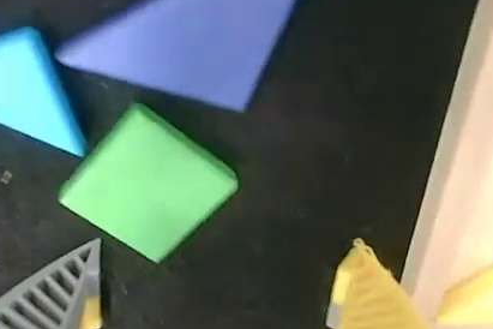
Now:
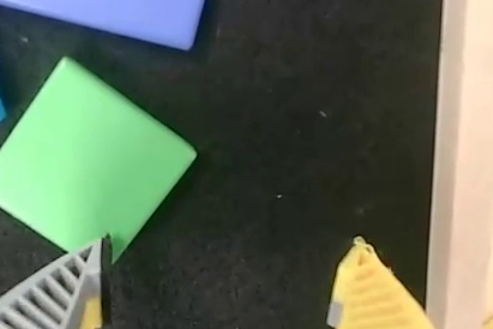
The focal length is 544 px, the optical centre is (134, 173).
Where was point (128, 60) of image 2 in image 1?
[191, 109]
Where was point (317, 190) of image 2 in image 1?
[330, 210]
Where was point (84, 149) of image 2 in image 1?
[150, 181]
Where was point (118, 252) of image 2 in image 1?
[168, 251]
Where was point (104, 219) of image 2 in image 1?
[159, 224]
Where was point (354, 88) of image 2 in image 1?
[374, 141]
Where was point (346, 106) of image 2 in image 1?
[364, 153]
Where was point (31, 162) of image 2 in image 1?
[107, 188]
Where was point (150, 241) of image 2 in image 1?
[191, 237]
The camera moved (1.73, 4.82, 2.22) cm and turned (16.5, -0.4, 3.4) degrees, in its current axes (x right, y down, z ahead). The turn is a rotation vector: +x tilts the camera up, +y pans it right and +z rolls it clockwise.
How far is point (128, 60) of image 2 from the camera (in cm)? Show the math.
In image 1: (191, 109)
Lens distortion: small
Corrected for the turn = (191, 109) rotated by (-16.5, 0.4, -3.4) degrees = (196, 263)
Shift in y = 263 - 60 = 203 px
Pixels from centre = 263 - 173 = 90 px
Depth = (focal length * move down - pixels from centre * move ahead) / shift = (544 * 4.82 - 90 * 2.22) / 203 = (2622.08 - 199.8) / 203 = 2422.28 / 203 = 11.9 cm
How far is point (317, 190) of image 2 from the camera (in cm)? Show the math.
In image 1: (330, 210)
Lens distortion: small
Corrected for the turn = (330, 210) rotated by (-16.5, 0.4, -3.4) degrees = (353, 362)
Shift in y = 362 - 190 = 172 px
Pixels from centre = 362 - 173 = 189 px
Depth = (focal length * move down - pixels from centre * move ahead) / shift = (544 * 4.82 - 189 * 2.22) / 172 = (2622.08 - 419.58) / 172 = 2202.5 / 172 = 12.8 cm
